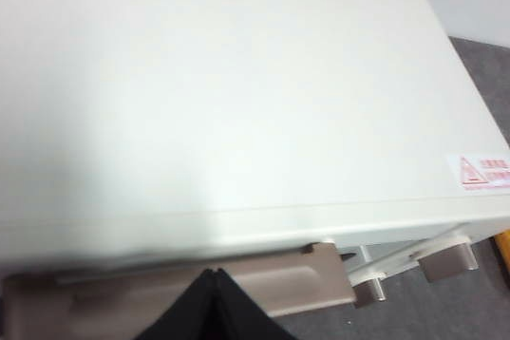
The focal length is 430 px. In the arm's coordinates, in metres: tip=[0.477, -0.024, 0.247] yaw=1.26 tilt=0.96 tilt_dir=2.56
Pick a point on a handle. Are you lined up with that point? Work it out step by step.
Handle: at (122, 308)
Where the gripper would land if lowered vertically: (189, 323)
Error right in the image ≈ -0.021 m
Error up in the image ≈ 0.006 m
Image right, in the arm's axes = (cos(yaw), sin(yaw)) = (cos(1.26), sin(1.26)) = (0.306, 0.952)
Image up, in the arm's axes = (-sin(yaw), cos(yaw)) = (-0.952, 0.306)
Move = error right × image right + error up × image up = -0.021 × (0.306, 0.952) + 0.006 × (-0.952, 0.306) = (-0.012, -0.018) m
Target = tip + move = (0.477, -0.024) + (-0.012, -0.018) = (0.465, -0.042) m
Length of the move = √((-0.012)² + (-0.018)²) = 0.022 m
Lined up (within 0.02 m)? 0.022 ≥ 0.02, so no
